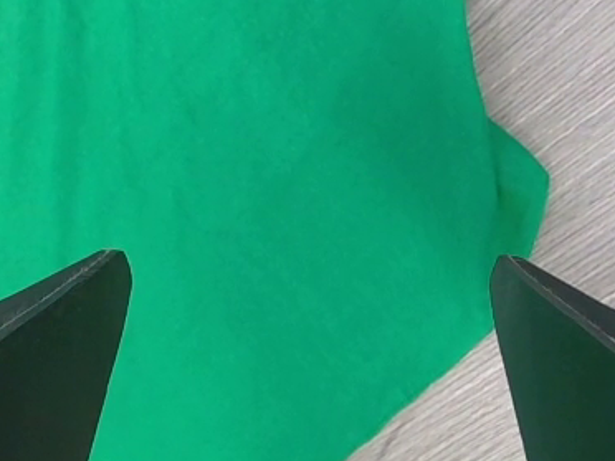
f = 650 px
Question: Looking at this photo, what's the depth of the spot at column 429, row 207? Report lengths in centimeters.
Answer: It's roughly 30.2 centimeters from the lens.

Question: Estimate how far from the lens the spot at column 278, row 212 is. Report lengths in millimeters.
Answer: About 328 millimeters.

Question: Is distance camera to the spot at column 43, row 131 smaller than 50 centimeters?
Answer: yes

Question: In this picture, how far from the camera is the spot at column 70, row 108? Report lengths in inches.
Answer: The spot at column 70, row 108 sits about 14.1 inches away.

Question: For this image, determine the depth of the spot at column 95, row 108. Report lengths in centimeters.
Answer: About 35.3 centimeters from the camera.

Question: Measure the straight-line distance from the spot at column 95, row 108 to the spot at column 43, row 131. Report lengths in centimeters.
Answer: roughly 3.8 centimeters

